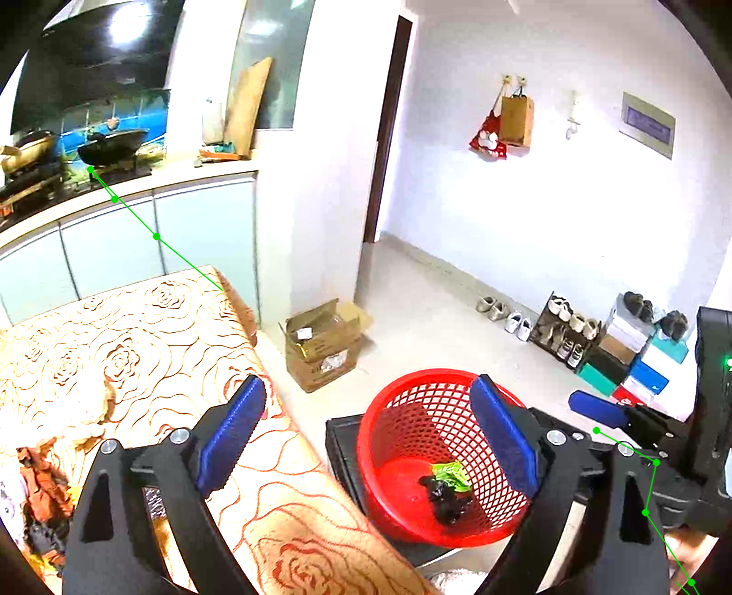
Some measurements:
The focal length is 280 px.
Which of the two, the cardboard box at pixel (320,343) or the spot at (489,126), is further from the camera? The spot at (489,126).
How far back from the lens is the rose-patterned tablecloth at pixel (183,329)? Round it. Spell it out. Twelve inches.
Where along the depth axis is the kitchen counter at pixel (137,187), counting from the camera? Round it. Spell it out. Twenty-four inches.
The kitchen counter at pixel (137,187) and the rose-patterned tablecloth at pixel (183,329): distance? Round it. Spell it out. Twenty-seven inches.
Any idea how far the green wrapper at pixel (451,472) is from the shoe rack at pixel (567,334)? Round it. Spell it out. Fifty-seven inches.
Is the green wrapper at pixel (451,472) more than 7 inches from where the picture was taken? Yes.
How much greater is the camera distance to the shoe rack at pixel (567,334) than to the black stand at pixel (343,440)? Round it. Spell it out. Thirty-seven inches.
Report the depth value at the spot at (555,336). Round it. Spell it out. Fifty-five inches.
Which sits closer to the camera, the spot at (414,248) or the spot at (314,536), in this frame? The spot at (314,536).
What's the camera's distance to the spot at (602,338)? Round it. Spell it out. Forty-seven inches.
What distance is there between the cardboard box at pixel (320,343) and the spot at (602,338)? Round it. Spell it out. Sixty inches.
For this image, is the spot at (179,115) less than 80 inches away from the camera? Yes.
